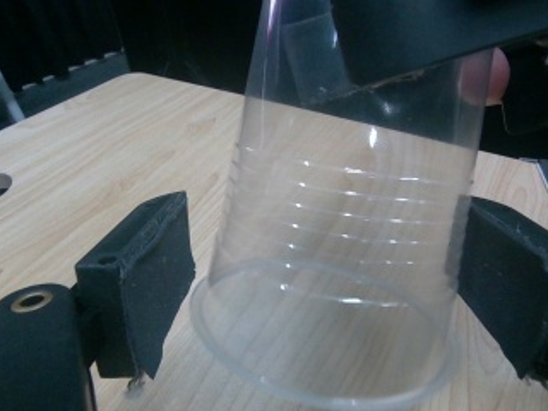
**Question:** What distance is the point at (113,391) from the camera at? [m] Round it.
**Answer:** 0.18m

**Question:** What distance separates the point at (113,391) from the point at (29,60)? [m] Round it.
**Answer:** 2.30m

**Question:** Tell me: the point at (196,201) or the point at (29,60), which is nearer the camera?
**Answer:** the point at (196,201)

